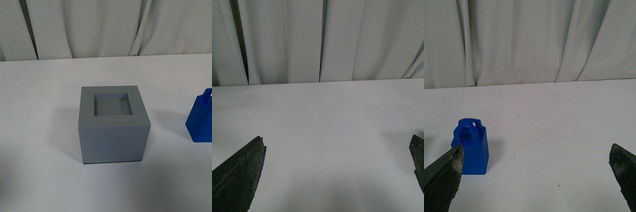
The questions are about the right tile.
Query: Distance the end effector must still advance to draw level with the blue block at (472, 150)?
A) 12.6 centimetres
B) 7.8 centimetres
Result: A
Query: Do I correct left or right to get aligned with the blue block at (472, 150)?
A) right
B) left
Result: B
